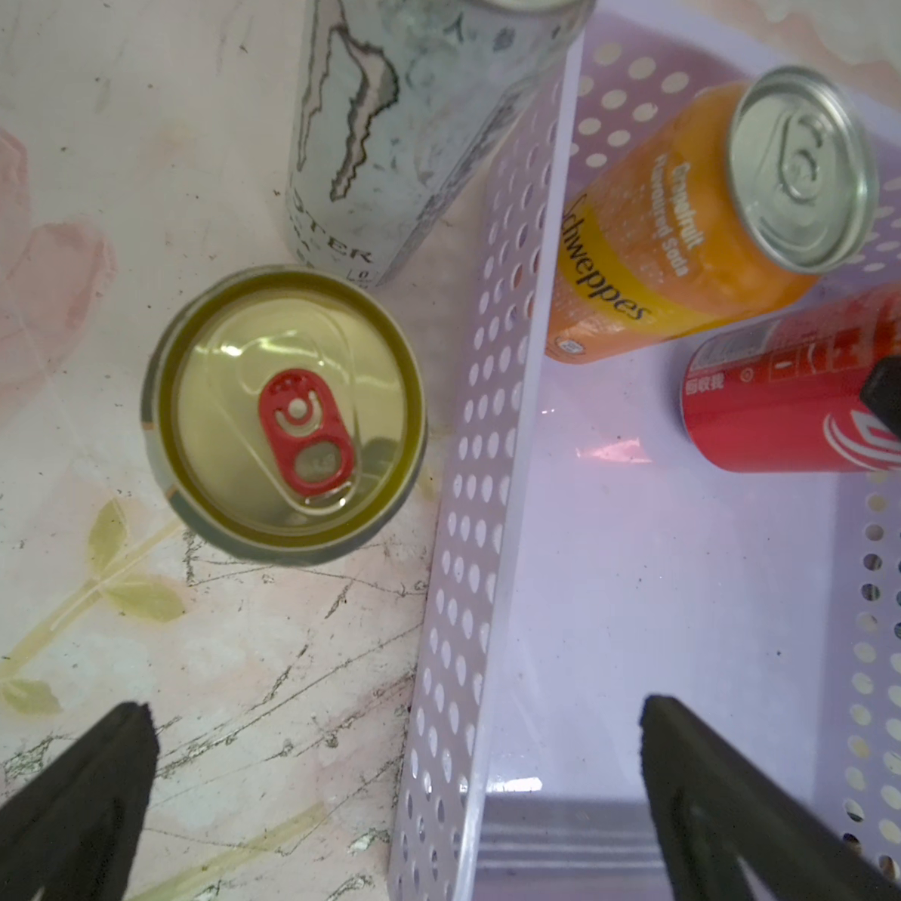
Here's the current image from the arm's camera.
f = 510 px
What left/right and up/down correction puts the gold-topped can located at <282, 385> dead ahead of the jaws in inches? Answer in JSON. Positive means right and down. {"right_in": -0.9, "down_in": -2.0}
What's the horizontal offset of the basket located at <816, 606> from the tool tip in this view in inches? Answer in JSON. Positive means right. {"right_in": 9.2}
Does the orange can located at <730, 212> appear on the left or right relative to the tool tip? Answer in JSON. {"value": "right"}
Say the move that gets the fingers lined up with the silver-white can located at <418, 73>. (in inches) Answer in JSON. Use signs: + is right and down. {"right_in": 0.2, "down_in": -4.1}
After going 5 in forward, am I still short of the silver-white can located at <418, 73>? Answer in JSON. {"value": false}
